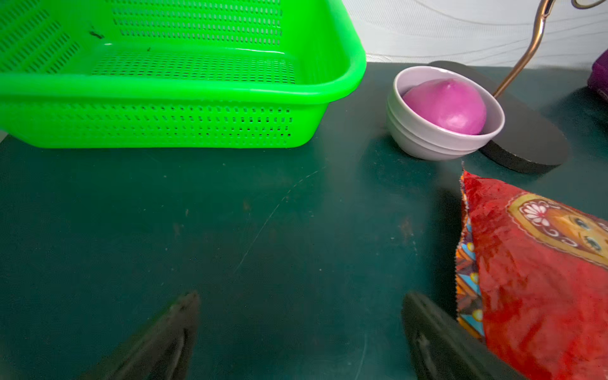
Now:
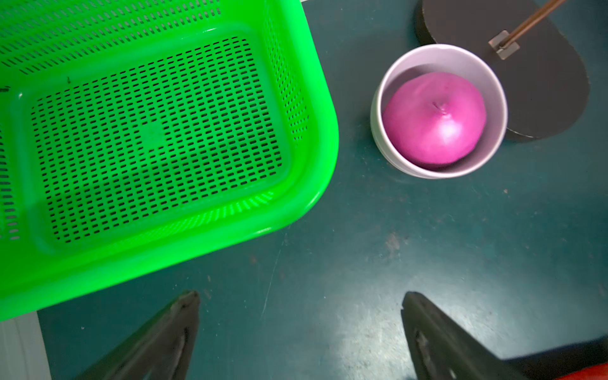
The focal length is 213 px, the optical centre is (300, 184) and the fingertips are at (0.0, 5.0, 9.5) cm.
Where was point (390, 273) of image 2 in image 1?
[401, 260]
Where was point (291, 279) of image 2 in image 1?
[283, 237]
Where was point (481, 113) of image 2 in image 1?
[481, 102]
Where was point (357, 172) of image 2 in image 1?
[369, 159]
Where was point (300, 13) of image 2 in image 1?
[344, 8]
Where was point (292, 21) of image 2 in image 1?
[336, 11]
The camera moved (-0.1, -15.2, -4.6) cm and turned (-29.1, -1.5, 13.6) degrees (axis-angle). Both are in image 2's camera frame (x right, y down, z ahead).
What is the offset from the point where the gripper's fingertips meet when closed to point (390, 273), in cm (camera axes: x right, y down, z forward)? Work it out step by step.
In image 1: (401, 260)
Lens distortion: small
Without the rotation = (401, 260) rotated by (29.1, 1.5, -13.6) degrees = (408, 123)
Shift in y = 123 - 273 = -150 px
Pixels from centre = 123 - 184 = -61 px
Depth = (focal length * move down - pixels from centre * move ahead) / shift = (213 * (-15.2) - (-61) * (-4.6)) / (-150) = (-3237.6 - 280.6) / (-150) = -3518.2 / (-150) = 23.5 cm
Right of the camera ~ 9.9 cm
Down from the camera ~ 9.2 cm
From the fingertips = (right, down, depth) - fingertips = (9.9, 9.2, 23.5) - (0.0, 5.0, 9.5) = (9.9, 4.2, 14.0) cm
Would closing now pinch that exact spot? no
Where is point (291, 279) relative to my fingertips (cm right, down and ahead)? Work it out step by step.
In image 1: (283, 237)
Lens distortion: small
Without the rotation = (283, 237) rotated by (29.1, 1.5, -13.6) degrees = (289, 129)
Shift in y = 129 - 279 = -150 px
Pixels from centre = 129 - 184 = -55 px
Depth = (focal length * move down - pixels from centre * move ahead) / shift = (213 * (-15.2) - (-55) * (-4.6)) / (-150) = (-3237.6 - 253) / (-150) = -3490.6 / (-150) = 23.3 cm
Right of the camera ~ -1.0 cm
Down from the camera ~ 9.7 cm
From the fingertips = (right, down, depth) - fingertips = (-1.0, 9.7, 23.3) - (0.0, 5.0, 9.5) = (-1.0, 4.7, 13.8) cm
Would closing now pinch that exact spot? no
